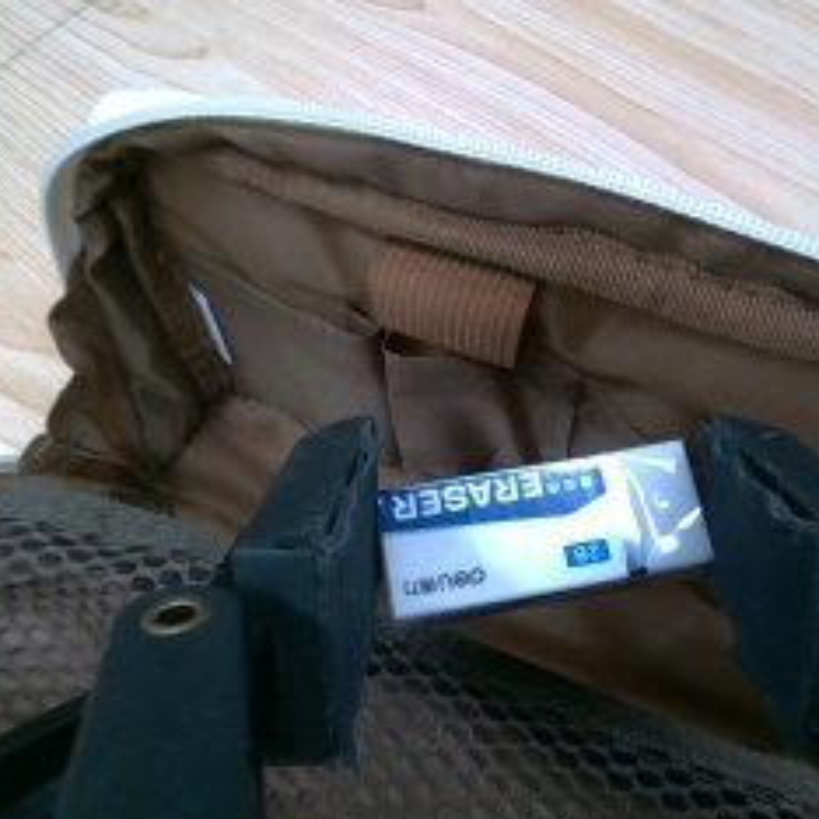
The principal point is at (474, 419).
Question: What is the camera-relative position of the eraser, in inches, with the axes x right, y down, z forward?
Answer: (0.3, 0.5, 3.4)

